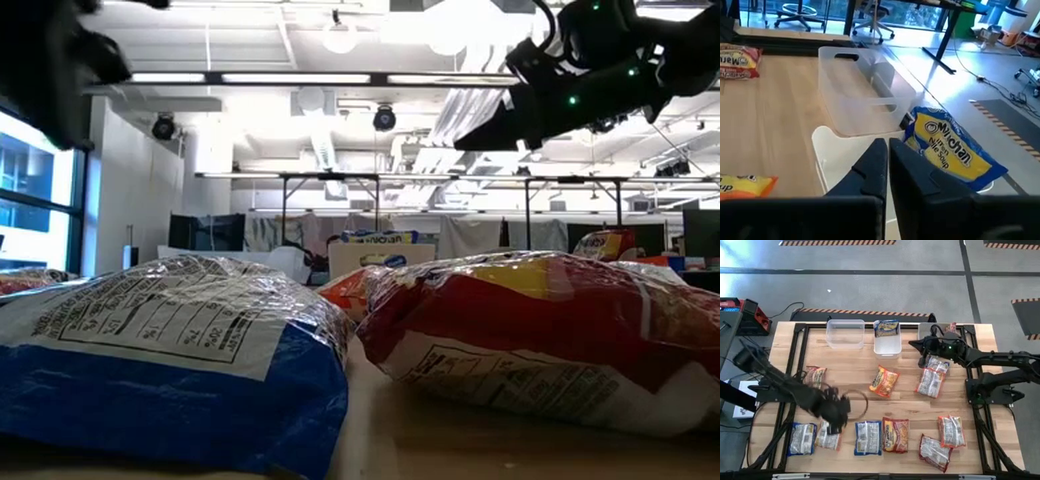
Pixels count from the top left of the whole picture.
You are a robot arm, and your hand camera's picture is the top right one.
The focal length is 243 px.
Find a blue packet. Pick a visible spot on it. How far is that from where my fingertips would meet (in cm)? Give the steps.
Where the fingertips would meet: at (890, 147), depth ≈ 10.9 cm
Blue packet: at (947, 147), depth ≈ 29.9 cm
Ahead = object depth - fingertip depth = 29.9 - 10.9 = 19.0 cm
Right of the fingertips ≈ 8.9 cm
Down from the fingertips ≈ 3.3 cm
Straight-line distance = sqrt(ahead^2 + right^2 + down^2) = sqrt(19.0^2 + 8.9^2 + 3.3^2) = 21.2 cm
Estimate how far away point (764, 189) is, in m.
0.263
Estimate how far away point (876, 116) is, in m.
0.408
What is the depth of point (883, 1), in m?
3.511
